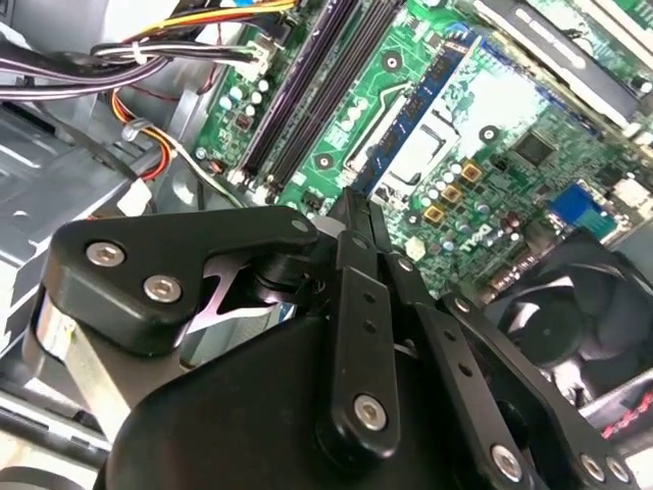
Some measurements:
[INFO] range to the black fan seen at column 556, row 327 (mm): 204
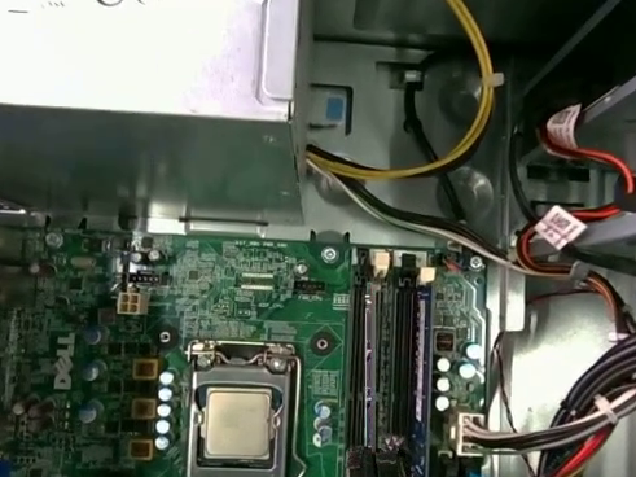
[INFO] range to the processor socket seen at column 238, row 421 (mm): 236
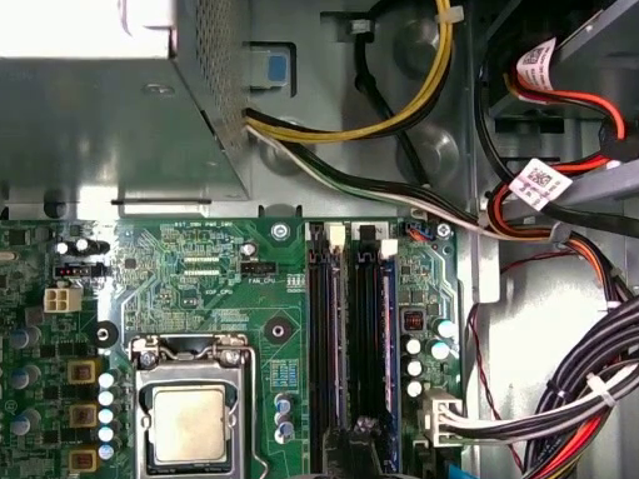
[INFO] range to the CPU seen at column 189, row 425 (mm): 205
